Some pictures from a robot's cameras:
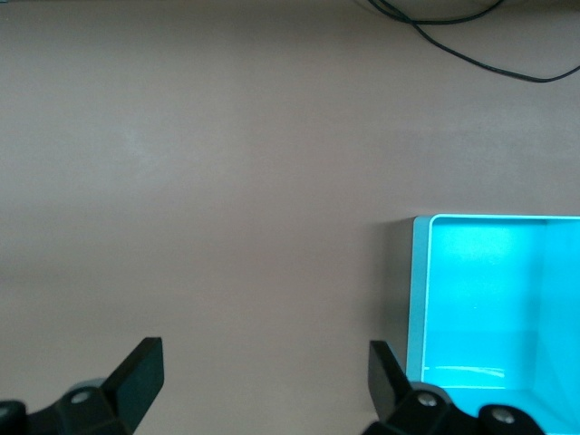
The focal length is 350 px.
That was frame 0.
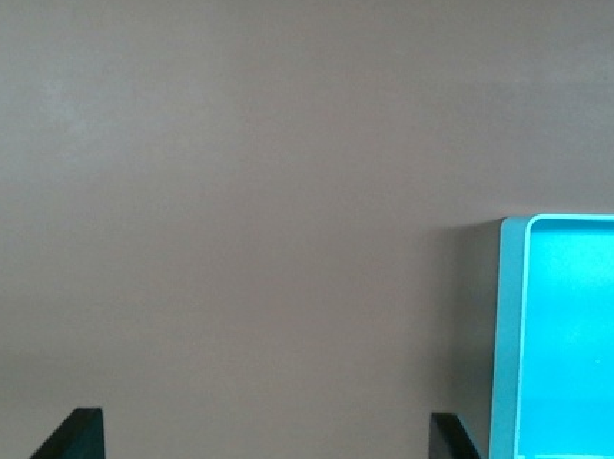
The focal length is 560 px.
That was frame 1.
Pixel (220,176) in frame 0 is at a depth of 23 inches.
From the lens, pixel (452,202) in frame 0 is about 23 inches away.
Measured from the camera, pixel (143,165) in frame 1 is 23 inches away.
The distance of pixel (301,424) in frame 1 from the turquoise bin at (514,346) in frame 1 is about 10 inches.
